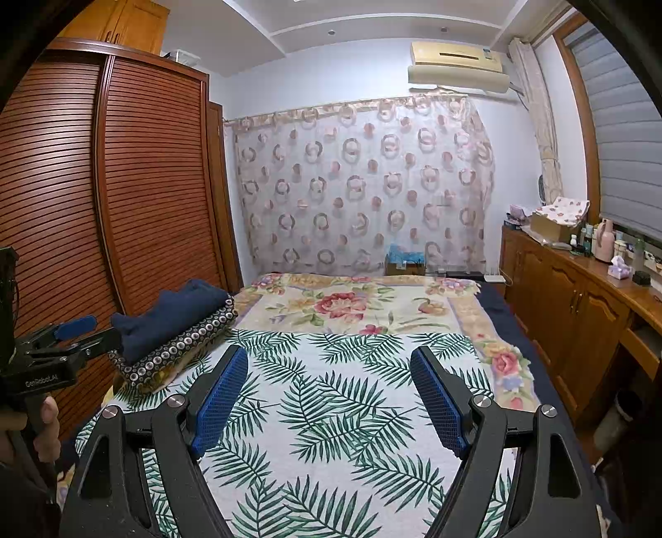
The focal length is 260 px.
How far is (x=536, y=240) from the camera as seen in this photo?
1278 millimetres

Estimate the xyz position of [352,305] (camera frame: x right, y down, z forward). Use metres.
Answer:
(0.101, 0.113, 1.177)

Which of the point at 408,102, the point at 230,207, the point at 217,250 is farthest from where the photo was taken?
the point at 230,207

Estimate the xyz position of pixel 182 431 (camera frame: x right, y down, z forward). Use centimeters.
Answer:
(-4.7, 4.8, 6.2)

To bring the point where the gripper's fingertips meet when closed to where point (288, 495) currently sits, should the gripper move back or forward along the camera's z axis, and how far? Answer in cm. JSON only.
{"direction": "forward", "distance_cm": 4.4}

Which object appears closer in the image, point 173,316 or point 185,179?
point 173,316

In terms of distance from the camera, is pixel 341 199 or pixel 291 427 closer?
pixel 291 427

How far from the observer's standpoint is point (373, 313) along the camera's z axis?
109.3 cm

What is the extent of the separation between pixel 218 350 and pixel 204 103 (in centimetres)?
136.2

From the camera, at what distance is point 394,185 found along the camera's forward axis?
1.889 m

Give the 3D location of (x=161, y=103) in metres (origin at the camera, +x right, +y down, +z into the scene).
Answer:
(-0.774, -0.809, 0.762)

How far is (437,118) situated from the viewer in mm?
1608

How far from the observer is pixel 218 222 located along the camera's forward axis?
4.393 feet

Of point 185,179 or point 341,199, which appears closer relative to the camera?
point 185,179

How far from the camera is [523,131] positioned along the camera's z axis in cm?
142.6

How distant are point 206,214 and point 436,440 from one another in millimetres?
1393

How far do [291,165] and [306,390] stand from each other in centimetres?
203.9

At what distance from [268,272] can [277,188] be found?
0.783 meters

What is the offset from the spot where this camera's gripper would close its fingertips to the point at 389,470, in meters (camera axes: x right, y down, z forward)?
(0.055, 0.144, 0.062)

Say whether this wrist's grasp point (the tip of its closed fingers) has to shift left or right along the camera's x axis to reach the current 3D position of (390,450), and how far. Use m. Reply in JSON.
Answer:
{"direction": "right", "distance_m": 0.059}

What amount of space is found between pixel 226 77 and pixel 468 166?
2414 millimetres

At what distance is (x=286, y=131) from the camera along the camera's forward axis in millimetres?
1900

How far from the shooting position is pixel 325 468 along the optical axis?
0.662 feet

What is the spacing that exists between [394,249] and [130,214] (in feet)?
6.005

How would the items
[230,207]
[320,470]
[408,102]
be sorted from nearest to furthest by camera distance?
[320,470] < [408,102] < [230,207]

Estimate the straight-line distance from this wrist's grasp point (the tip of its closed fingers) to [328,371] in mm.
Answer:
242

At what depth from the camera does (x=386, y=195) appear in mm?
1933
